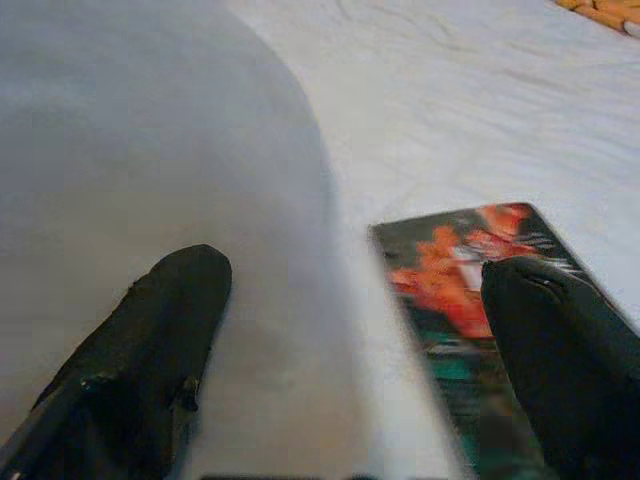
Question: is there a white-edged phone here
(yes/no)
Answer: no

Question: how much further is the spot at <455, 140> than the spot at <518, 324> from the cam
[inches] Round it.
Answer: 14 inches

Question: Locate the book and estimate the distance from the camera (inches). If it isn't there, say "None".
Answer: <449, 289>, 11 inches

